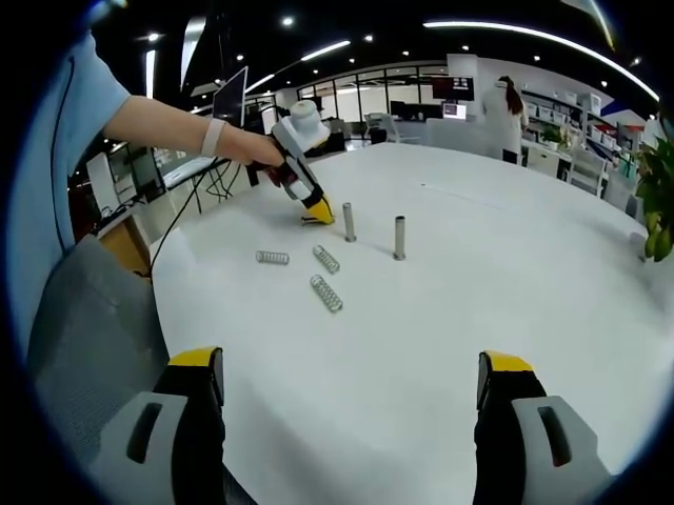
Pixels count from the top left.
Input: Estimate the camera's range to pixel (x=400, y=408). Give it in centimetres. No need to be exact.
Output: About 14 cm.
Input: Say how much deeper pixel (x=249, y=225) sits than pixel (x=467, y=220). Give it in centimetres. No need to be exact.
Output: by 7 cm
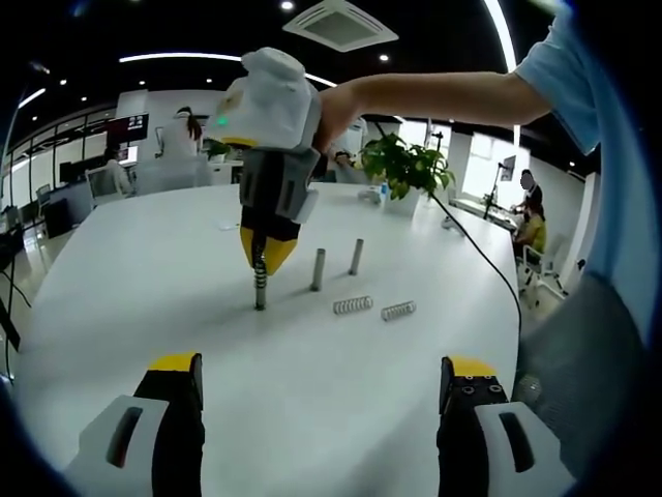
Input: Estimate the camera's range to pixel (x=404, y=172). Give it in centimetres. No need to be exact.
Output: About 75 cm.
Input: Say how much deeper pixel (x=475, y=139) sits than pixel (x=183, y=100). Give it in centimetres. No need to be exact.
Output: by 64 cm
